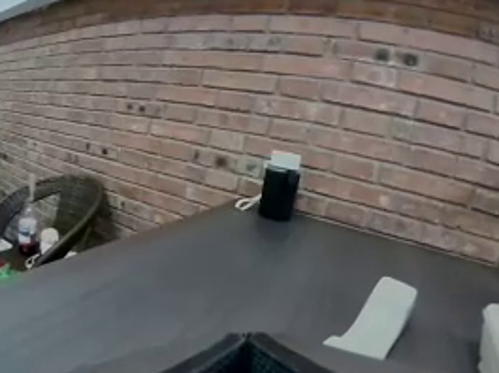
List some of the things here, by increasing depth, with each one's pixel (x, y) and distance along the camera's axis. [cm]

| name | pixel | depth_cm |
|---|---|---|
| white rectangular object | [388, 306] | 27.5 |
| plastic bottle | [29, 227] | 90.8 |

